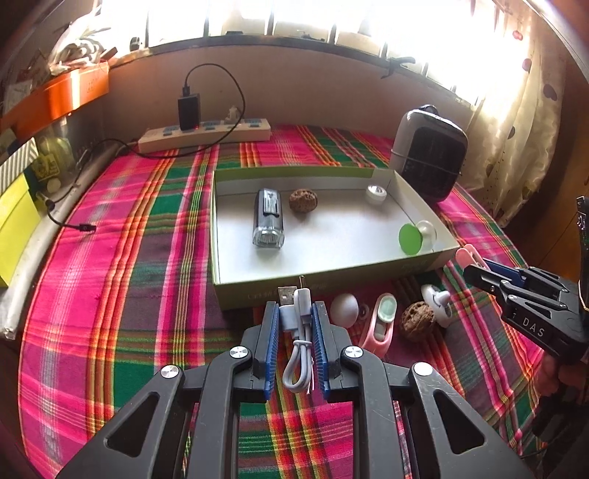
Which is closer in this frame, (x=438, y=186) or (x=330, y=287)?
(x=330, y=287)

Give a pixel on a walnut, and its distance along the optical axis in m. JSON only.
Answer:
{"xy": [303, 200], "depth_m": 0.229}

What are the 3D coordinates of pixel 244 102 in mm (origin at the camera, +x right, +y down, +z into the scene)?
(-110, -323, 410)

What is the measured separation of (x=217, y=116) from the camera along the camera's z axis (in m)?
0.424

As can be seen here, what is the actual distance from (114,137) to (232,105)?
300 mm

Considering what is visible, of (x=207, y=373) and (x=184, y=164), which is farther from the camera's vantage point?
(x=184, y=164)

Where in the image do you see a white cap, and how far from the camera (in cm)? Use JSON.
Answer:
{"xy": [376, 192], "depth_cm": 26.3}

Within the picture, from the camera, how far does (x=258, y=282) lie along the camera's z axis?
5.58 inches

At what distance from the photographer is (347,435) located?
108mm

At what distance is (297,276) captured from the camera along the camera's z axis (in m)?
0.148

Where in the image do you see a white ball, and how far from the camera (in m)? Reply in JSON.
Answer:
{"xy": [344, 308], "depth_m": 0.150}

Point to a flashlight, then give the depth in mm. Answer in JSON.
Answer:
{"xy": [268, 217], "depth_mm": 200}

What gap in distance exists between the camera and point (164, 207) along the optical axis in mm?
228

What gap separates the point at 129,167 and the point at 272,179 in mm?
264

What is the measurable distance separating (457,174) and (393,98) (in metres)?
0.337

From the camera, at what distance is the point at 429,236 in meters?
0.215

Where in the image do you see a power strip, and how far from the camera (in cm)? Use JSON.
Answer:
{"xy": [206, 130], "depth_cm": 34.4}

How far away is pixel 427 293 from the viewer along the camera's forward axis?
0.170 metres

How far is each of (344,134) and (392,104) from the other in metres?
0.175

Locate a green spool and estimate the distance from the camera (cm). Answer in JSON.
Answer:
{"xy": [411, 238], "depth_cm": 21.5}

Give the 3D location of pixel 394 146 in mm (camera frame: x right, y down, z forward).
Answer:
(144, -150, 280)

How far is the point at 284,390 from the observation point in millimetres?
128

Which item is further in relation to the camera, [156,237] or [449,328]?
[156,237]
